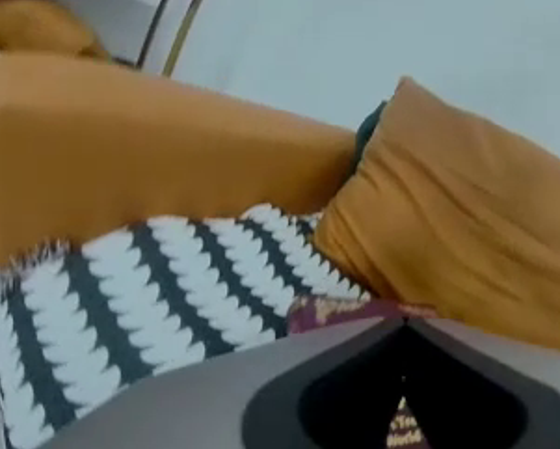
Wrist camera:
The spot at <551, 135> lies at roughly 36.3 cm from the camera.
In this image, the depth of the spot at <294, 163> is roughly 42.0 cm.
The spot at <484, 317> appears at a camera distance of 29.8 cm.
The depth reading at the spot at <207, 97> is 31.8 cm.
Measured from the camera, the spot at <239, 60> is 89.9 cm away.
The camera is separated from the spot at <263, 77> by 84.1 cm.
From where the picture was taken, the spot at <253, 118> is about 35.7 cm away.
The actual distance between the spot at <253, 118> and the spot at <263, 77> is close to 58.1 cm.
